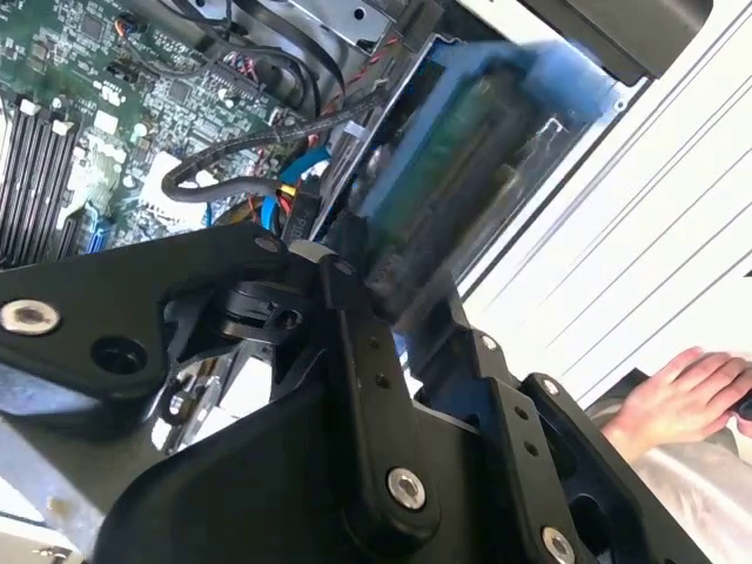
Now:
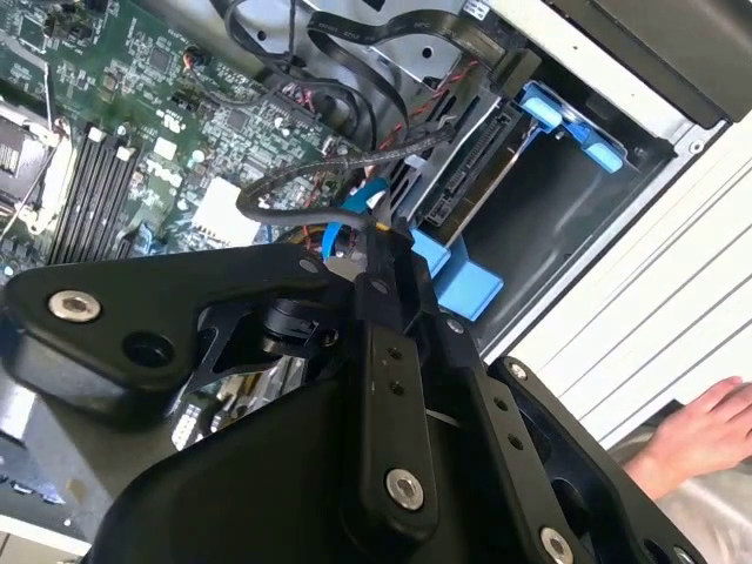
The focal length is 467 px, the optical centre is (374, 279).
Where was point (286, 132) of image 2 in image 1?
[230, 103]
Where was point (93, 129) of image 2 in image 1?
[24, 102]
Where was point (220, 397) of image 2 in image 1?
[179, 378]
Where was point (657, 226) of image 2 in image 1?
[612, 196]
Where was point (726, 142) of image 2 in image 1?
[677, 110]
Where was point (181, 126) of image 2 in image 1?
[121, 98]
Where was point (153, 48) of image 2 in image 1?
[84, 14]
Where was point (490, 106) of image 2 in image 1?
[414, 66]
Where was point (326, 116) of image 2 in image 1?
[272, 87]
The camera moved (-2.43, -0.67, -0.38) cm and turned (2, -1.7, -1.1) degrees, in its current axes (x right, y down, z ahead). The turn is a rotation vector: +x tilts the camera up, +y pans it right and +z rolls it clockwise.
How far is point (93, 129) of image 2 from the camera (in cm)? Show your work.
In image 1: (24, 102)
Lens distortion: small
With the camera's turn undone = (24, 102) rotated by (-2, 1.7, 1.1) degrees = (53, 118)
Disparity in x = 53 - 93 = -40 px
Pixels from centre = 53 - 374 = -321 px
Depth = (focal length × move right - pixels from centre × move ahead) / disparity = (467 × (-2.43) - (-321) × (-0.38)) / (-40) = (-1134.81 - 121.98) / (-40) = -1256.79 / (-40) = 31.4 cm
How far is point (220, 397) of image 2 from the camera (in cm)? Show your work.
In image 1: (179, 378)
Lens distortion: small
With the camera's turn undone = (179, 378) rotated by (-2, 1.7, 1.1) degrees = (192, 390)
Disparity in x = 192 - 220 = -28 px
Pixels from centre = 192 - 374 = -182 px
Depth = (focal length × move right - pixels from centre × move ahead) / disparity = (467 × (-2.43) - (-182) × (-0.38)) / (-28) = (-1134.81 - 69.16) / (-28) = -1203.97 / (-28) = 43.0 cm
